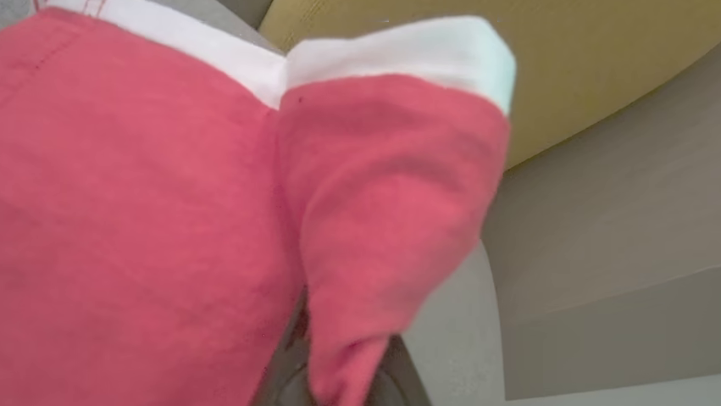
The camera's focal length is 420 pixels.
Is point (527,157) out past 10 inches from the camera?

yep

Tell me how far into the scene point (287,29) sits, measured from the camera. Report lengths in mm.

roughly 421 millimetres

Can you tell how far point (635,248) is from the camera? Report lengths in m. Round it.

roughly 0.37 metres

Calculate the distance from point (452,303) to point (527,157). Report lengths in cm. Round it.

roughly 20 centimetres

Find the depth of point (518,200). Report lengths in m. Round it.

roughly 0.49 metres

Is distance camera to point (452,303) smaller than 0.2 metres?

nope

